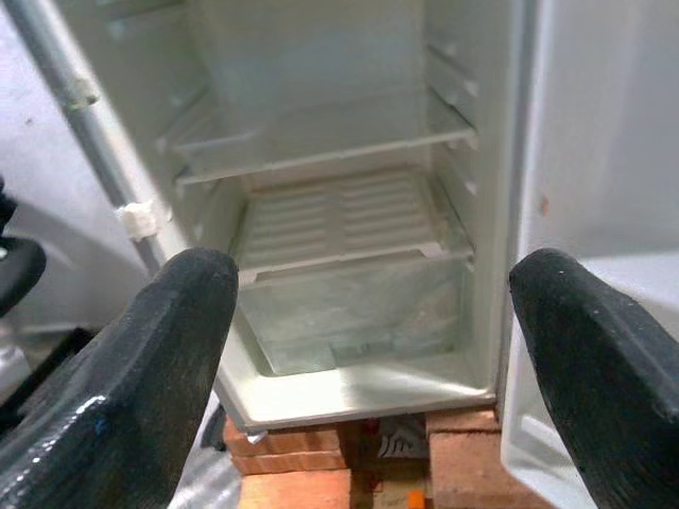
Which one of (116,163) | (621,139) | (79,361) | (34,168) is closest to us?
(79,361)

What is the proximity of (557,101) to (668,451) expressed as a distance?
0.869ft

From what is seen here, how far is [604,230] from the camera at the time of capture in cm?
31.4

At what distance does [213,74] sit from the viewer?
2.223 feet

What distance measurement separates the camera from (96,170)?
42.7 cm

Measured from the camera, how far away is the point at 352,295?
0.64m

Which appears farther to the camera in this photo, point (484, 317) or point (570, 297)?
point (484, 317)

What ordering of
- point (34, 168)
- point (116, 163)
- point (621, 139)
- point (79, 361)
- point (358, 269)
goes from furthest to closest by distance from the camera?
point (34, 168) > point (358, 269) > point (116, 163) > point (621, 139) > point (79, 361)

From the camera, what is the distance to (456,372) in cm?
68.3

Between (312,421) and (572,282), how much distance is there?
2.169 ft

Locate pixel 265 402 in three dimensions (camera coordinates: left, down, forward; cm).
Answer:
(11.9, 25.3, 70.1)

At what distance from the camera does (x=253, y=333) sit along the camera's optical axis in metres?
0.69

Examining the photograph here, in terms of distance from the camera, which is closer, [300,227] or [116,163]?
[116,163]

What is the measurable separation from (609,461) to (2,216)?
42.41 inches

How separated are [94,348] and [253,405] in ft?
2.21

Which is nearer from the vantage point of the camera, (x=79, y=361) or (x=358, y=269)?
(x=79, y=361)

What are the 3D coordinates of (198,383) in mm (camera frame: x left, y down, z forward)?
(26, 25, 80)

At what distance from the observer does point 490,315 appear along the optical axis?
57.4cm

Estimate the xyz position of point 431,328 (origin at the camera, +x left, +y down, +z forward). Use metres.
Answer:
(-0.149, 0.126, 0.681)

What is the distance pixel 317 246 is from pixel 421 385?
28.2cm

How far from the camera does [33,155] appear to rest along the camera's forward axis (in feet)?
2.94

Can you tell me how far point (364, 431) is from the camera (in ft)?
2.78

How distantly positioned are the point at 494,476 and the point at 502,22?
0.57 m
